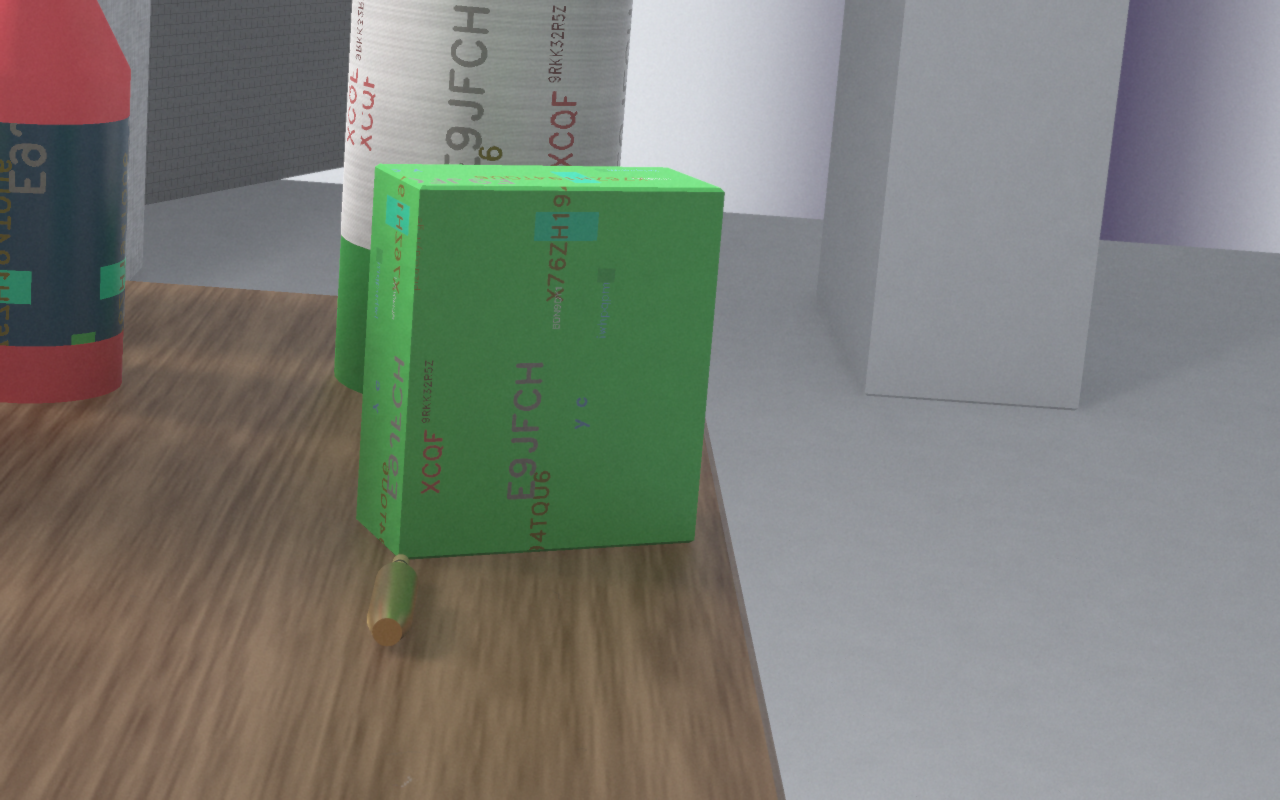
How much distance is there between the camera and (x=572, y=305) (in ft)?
1.714

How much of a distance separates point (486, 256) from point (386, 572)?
0.072 metres

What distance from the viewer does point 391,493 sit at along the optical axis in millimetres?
523

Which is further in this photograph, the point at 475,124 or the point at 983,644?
the point at 983,644

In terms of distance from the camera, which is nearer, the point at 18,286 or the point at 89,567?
the point at 89,567

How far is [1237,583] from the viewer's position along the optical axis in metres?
2.730

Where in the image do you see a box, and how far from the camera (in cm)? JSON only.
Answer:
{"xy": [536, 357], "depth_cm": 52.2}

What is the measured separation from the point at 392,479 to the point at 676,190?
8.8 centimetres

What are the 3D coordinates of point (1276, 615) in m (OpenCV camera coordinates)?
(0.689, 0.233, 2.626)

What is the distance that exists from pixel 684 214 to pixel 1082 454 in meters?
2.786

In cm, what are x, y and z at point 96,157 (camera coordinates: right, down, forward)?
(-13.8, -6.2, 61.8)

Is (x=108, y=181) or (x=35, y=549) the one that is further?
(x=108, y=181)

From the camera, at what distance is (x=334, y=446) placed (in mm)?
607

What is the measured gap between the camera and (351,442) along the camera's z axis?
61.2 cm

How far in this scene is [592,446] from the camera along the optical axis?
533 millimetres

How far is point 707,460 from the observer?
2.040ft

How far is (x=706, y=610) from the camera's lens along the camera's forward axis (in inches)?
19.88

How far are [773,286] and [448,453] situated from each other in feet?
12.268
